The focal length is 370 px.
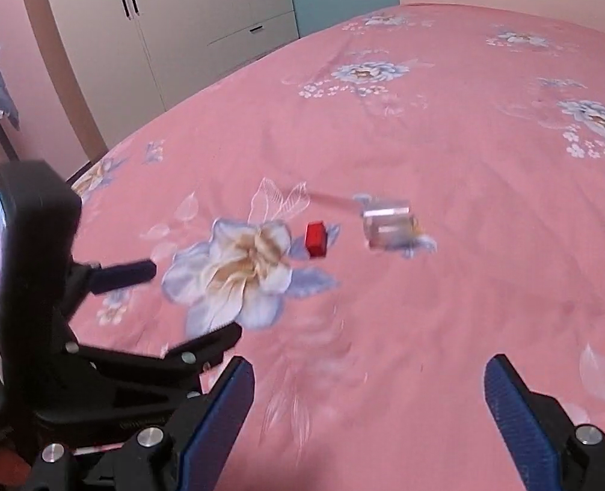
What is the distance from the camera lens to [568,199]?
42.6 cm

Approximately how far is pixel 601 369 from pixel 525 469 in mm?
305

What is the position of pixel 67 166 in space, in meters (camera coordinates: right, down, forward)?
(-1.596, -0.542, 2.074)

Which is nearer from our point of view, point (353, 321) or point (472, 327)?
point (472, 327)

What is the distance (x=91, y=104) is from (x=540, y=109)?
1890 millimetres

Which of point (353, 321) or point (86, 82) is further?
point (86, 82)

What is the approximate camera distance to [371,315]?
1.235 ft

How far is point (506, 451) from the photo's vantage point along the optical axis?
0.238 meters

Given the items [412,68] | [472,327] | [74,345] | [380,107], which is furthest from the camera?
[412,68]

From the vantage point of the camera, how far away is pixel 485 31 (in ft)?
3.671

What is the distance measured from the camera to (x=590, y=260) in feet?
1.138

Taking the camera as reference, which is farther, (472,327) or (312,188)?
(312,188)

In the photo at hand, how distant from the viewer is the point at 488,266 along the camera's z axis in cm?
38.1

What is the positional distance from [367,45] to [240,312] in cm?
107.7

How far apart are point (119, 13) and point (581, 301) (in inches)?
82.91

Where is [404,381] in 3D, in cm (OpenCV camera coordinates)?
(9.1, 12.6, 31.4)

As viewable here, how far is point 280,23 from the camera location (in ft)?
7.434

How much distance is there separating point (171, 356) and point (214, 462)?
0.100m

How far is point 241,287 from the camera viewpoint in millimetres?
439

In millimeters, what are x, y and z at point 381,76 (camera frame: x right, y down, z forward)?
(187, -438, 866)

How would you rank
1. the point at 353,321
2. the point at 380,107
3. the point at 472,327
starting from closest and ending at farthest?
the point at 472,327
the point at 353,321
the point at 380,107

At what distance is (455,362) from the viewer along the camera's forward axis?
316 mm

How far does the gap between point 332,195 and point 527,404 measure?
46.0 cm
